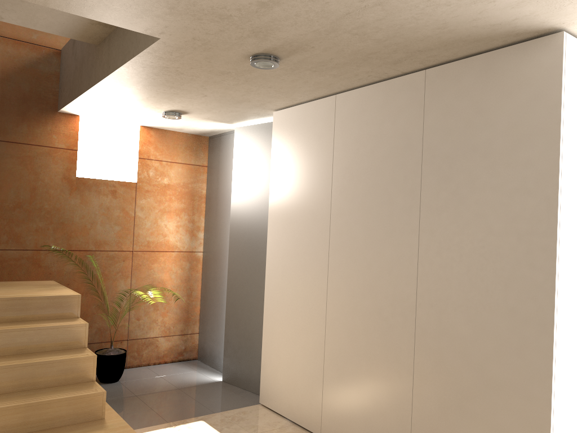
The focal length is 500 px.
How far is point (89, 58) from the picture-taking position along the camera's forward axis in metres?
3.92

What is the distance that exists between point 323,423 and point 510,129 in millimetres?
2336

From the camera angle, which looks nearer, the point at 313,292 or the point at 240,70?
the point at 240,70

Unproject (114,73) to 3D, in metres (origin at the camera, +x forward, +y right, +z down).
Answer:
(3.42, -1.19, -0.98)

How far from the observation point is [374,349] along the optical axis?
126 inches

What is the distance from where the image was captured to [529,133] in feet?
8.09

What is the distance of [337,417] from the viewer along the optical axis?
345cm

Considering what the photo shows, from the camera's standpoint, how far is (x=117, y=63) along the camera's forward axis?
131 inches

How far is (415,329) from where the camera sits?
2.96 m

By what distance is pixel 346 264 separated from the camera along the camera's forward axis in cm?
346

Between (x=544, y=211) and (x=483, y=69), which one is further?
(x=483, y=69)

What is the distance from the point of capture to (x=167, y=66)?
10.6 feet

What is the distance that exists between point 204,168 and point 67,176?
1472 millimetres

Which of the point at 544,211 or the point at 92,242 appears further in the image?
the point at 92,242

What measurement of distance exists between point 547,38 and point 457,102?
54 cm

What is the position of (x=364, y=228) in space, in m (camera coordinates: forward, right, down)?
(3.34, 0.51, 0.08)

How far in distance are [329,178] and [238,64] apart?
1.05 m

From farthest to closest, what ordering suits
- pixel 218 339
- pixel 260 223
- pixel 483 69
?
pixel 218 339, pixel 260 223, pixel 483 69

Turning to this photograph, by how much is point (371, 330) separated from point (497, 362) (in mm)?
882

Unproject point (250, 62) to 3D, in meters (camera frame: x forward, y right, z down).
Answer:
(2.96, -0.23, -0.91)

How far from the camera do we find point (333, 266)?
3566 millimetres

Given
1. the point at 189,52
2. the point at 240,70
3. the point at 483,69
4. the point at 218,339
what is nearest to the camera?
the point at 483,69

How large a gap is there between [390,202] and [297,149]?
109cm
